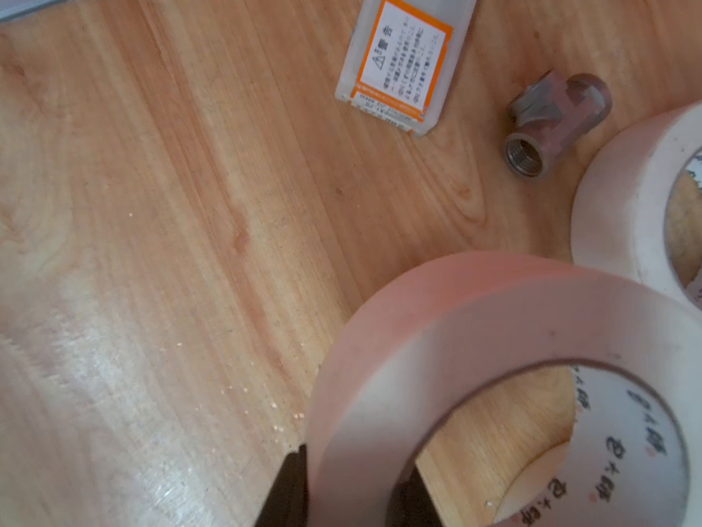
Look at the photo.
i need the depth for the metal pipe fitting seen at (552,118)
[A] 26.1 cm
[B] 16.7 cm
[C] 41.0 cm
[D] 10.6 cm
B

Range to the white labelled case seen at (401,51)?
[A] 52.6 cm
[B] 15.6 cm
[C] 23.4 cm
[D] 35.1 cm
B

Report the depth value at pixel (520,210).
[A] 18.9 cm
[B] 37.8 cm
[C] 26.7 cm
A

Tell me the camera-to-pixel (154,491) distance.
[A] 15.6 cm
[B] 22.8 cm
A

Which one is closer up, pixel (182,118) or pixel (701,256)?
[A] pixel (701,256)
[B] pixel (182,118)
B

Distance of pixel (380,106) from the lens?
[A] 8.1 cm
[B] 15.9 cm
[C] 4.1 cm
B

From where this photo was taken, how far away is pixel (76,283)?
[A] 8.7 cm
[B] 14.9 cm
B

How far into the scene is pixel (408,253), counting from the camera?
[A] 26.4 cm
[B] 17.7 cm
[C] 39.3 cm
B

